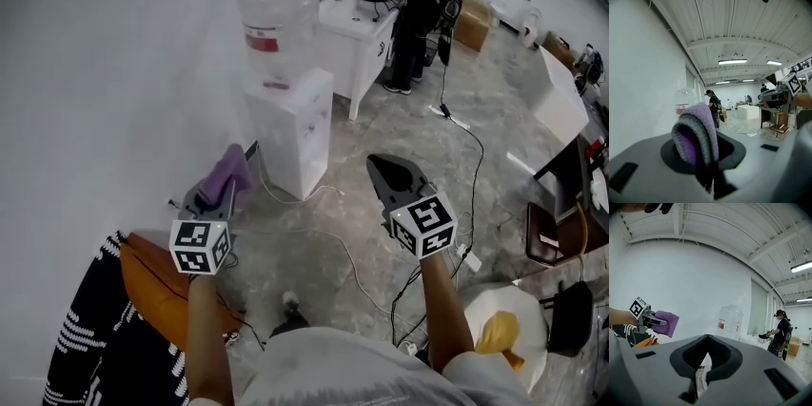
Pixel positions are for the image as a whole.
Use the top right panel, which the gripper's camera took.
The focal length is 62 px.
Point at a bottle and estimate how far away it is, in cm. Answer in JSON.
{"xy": [684, 101], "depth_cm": 59.7}
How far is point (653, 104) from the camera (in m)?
0.614
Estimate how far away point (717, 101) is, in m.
2.062
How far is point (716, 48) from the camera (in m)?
1.792
